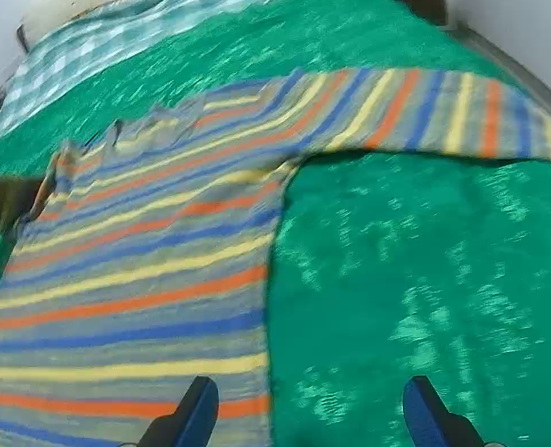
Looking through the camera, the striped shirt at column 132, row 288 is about 10.1 inches away.
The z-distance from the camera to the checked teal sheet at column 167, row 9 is 47.1 inches.
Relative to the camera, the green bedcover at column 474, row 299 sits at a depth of 6.8 inches.
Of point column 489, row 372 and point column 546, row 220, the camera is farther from point column 546, row 220.
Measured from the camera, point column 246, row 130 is 14.0 inches away.
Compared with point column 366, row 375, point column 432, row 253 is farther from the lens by 1.4 inches.
